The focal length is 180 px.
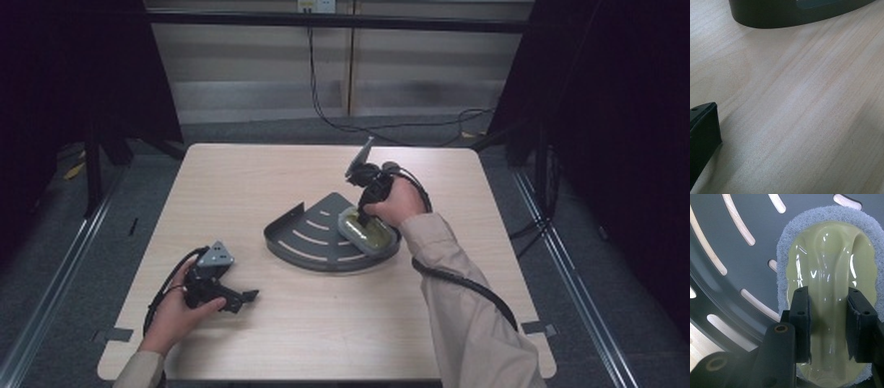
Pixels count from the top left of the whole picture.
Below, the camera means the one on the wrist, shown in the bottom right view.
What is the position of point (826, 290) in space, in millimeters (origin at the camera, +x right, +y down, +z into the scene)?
(21, 0, 93)

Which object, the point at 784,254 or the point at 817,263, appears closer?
the point at 817,263

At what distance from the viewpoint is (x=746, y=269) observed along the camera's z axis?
175 millimetres

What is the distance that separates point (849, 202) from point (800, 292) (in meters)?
0.099

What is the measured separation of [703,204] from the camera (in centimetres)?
17.6

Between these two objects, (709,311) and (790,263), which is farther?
(709,311)

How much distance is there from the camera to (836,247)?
0.094 m

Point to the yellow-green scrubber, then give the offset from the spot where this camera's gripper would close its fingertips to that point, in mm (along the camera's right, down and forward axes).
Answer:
[829, 267], offset (-1, -19, -17)

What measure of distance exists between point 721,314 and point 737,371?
13.1cm

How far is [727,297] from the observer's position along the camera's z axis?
183mm

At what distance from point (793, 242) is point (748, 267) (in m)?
0.069

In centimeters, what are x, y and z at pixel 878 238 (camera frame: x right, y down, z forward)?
(6.0, -3.4, 10.7)

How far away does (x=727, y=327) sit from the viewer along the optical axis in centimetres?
19.1

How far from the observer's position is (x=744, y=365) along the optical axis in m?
0.065

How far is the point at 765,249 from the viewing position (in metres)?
0.168

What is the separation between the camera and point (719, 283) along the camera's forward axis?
183mm

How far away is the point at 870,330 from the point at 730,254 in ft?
0.482

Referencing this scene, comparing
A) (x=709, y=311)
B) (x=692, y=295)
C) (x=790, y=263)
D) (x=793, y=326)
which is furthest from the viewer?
(x=692, y=295)
